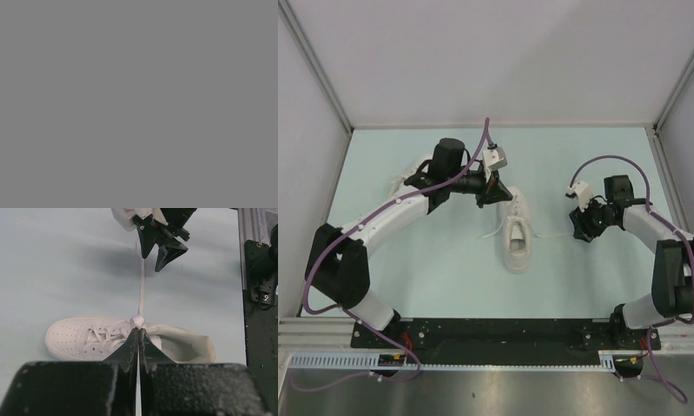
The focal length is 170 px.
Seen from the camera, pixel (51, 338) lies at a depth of 0.28 meters.
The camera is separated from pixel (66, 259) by 0.40 meters.
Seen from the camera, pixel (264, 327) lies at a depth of 0.40 meters.
